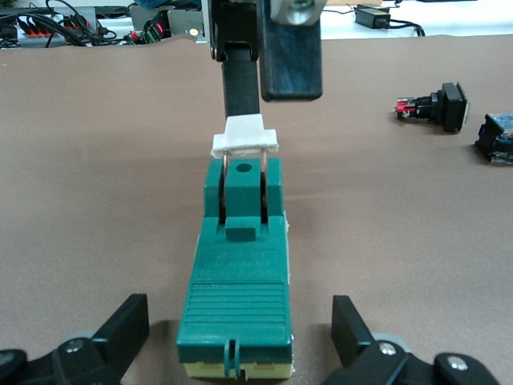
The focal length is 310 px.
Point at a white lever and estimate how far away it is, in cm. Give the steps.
Location: (247, 141)
Edge pixels: (213, 138), (275, 131)
Size in the image = sqrt((275 - 213)**2 + (138 - 131)**2) = 62 px
Real size ~ 3.7 cm
Depth = focal length * real size / size in the image = 310 * 3.7 / 62 = 18.5 cm
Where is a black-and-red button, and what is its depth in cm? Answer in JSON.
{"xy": [433, 108], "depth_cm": 30.8}
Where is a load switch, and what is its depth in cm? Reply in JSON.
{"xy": [236, 281], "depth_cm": 13.2}
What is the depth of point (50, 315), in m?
0.15
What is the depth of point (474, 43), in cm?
57.4
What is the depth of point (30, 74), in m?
0.47
